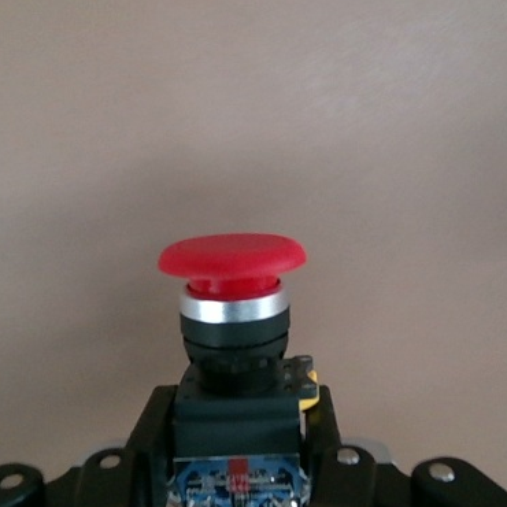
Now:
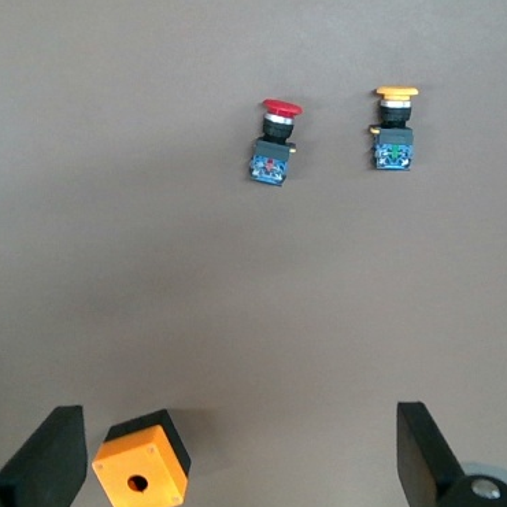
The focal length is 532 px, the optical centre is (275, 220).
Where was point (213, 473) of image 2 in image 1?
out of view
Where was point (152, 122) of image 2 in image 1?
[273, 167]
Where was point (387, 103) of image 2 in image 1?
out of view
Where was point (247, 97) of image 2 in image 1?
[423, 116]
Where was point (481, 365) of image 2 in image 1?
out of view
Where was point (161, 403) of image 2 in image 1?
out of view
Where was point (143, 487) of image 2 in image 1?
out of view
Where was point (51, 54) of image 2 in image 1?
[107, 72]
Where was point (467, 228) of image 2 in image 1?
out of view
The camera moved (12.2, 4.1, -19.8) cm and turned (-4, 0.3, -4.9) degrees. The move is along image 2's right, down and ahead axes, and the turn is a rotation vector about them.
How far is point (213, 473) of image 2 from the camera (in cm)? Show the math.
In image 1: out of view, so can't triangulate
Depth by eye: about 61.8 cm
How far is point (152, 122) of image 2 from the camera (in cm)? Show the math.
In image 1: (273, 167)
Lens distortion: small
Without the rotation = (273, 167) rotated by (4, -0.3, 4.9) degrees = (276, 129)
Parallax in x = 276 - 152 = 124 px
Pixels from centre = 276 - 275 = 1 px
Depth = (focal length * move right - pixels from centre * move ahead) / parallax = (532 * 12.2 - 1 * (-19.8)) / 124 = (6490.4 - (-19.8)) / 124 = 6510.2 / 124 = 52.5 cm
